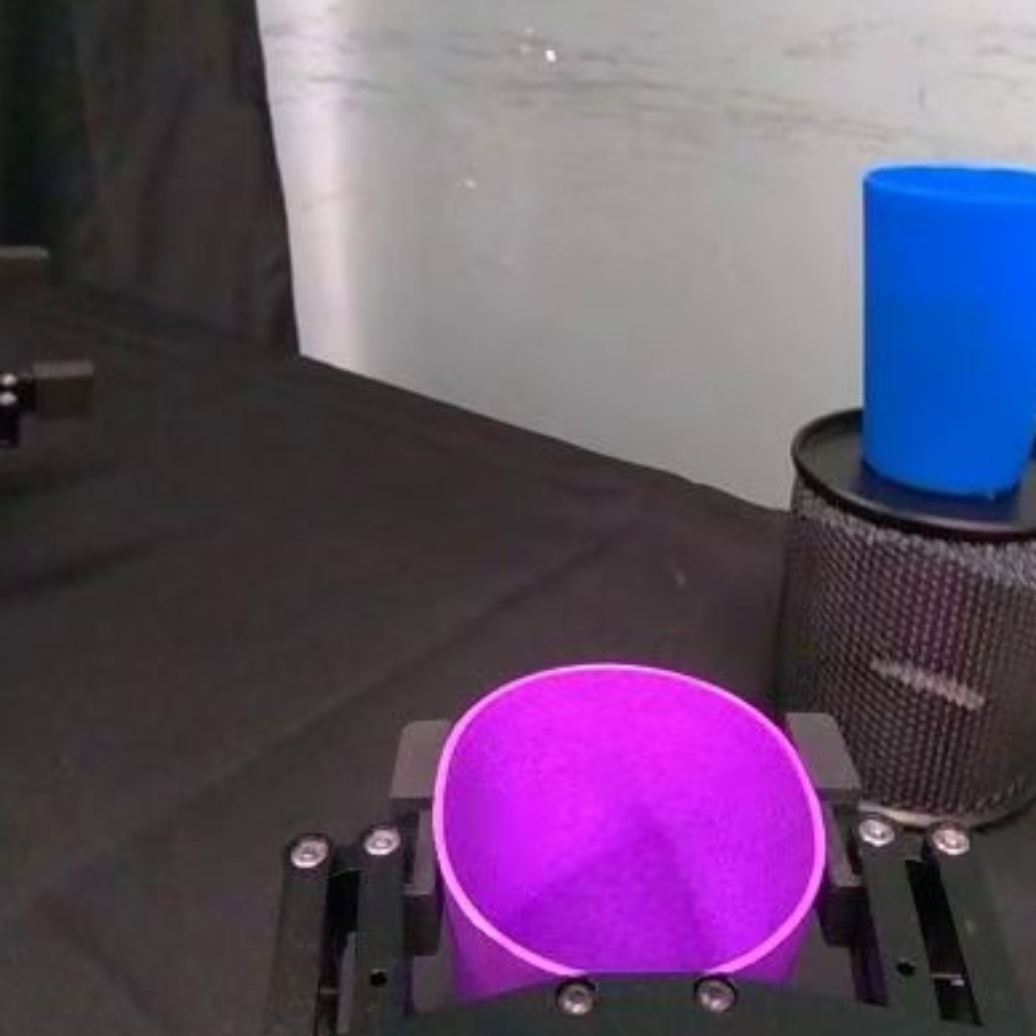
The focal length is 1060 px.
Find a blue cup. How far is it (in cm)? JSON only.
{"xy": [978, 254], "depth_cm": 25.6}
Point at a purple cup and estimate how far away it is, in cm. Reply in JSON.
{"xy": [628, 821], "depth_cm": 16.8}
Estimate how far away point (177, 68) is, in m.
0.906
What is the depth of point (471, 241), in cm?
96.3
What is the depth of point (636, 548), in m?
0.454
